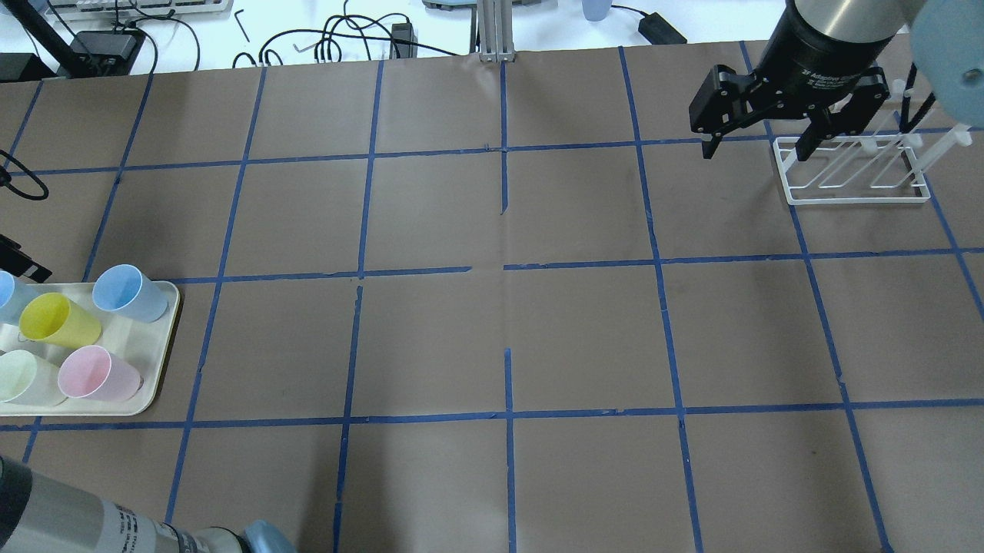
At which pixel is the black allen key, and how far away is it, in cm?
(239, 11), 128.9 cm
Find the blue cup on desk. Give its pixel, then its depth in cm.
(593, 10), 118.2 cm
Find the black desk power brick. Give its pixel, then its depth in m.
(652, 26), 1.166 m
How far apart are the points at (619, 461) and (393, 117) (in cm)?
73.0
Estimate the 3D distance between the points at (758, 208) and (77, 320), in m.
1.098
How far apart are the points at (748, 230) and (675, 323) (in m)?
0.215
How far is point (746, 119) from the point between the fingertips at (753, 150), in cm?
7.9
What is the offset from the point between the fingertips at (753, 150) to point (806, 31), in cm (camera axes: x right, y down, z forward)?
-4.0, -4.7, -16.0
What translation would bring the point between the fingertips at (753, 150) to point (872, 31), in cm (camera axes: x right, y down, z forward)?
-0.9, -3.7, -18.3
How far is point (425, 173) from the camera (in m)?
0.971
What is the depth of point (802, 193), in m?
0.908
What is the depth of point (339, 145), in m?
1.009
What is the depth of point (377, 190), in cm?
96.2
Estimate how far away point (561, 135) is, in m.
0.989
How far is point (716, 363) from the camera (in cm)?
80.1
